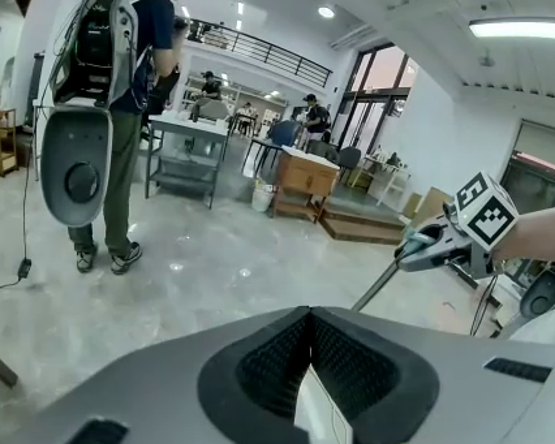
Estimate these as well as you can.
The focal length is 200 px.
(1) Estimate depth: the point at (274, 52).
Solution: 4.38 m.
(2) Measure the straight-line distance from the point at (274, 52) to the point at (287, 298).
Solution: 6.02 m.
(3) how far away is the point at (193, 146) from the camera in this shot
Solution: 2.73 m.
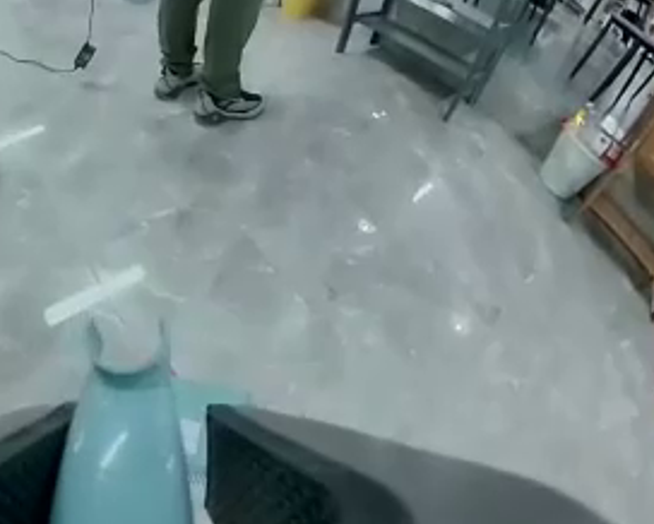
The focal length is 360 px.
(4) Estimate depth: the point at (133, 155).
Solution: 0.99 m.
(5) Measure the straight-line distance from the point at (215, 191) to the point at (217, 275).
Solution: 0.28 m.
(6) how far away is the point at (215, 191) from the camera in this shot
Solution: 1.01 m.
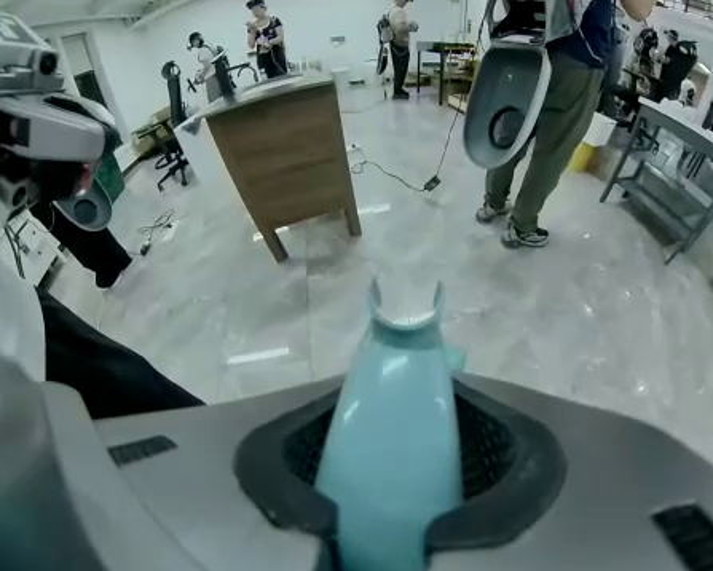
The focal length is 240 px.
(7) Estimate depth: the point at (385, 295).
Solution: 1.02 m.
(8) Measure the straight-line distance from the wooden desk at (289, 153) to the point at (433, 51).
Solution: 3.20 m.
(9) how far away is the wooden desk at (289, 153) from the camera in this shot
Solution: 0.84 m.
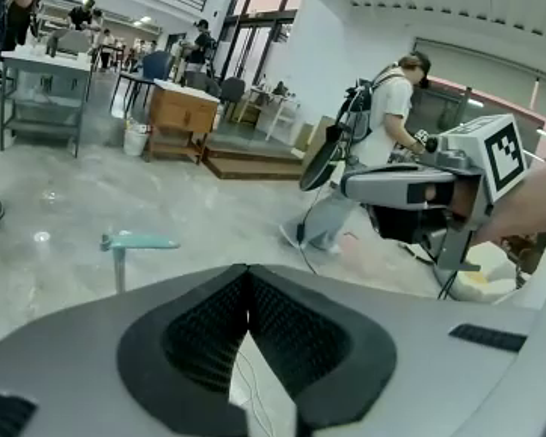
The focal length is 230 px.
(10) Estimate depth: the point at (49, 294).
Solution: 0.70 m.
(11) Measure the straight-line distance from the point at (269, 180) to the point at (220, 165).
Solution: 0.68 m.
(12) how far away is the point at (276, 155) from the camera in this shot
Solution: 3.14 m.
